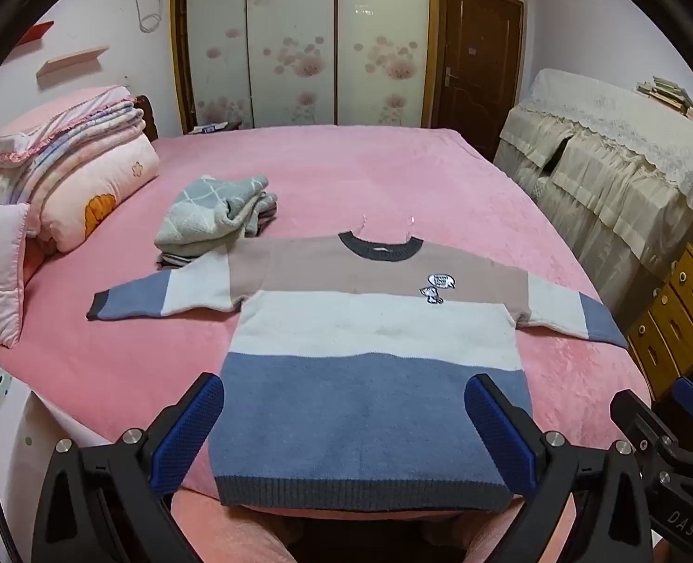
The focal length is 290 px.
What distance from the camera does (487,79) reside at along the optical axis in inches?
85.49

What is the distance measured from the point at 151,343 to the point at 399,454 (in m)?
0.423

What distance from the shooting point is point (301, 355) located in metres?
0.396

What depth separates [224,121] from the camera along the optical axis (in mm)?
2115

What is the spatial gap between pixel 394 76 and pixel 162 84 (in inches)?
75.30

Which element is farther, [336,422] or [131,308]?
[131,308]

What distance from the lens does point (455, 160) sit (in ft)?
3.497

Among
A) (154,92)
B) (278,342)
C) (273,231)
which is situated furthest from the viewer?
(154,92)

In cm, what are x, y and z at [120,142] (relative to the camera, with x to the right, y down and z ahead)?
(-87.1, -55.5, 75.7)

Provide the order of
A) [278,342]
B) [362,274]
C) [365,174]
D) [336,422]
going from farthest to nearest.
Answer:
[365,174], [362,274], [278,342], [336,422]

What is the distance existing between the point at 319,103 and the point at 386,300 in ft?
7.110

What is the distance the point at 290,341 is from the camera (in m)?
0.413

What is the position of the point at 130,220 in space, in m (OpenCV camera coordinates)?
(-0.709, -0.212, 0.736)

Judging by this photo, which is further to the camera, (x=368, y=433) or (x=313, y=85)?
(x=313, y=85)

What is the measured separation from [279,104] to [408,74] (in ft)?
3.529

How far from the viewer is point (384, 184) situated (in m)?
0.842

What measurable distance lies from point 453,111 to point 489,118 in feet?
1.383

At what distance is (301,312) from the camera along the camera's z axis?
0.453 m

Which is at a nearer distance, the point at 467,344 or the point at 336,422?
the point at 336,422

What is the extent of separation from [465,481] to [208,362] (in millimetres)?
399

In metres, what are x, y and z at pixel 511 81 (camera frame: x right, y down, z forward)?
(1.760, -2.158, 2.127)

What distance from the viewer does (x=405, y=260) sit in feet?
1.844

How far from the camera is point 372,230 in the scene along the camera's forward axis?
2.123ft
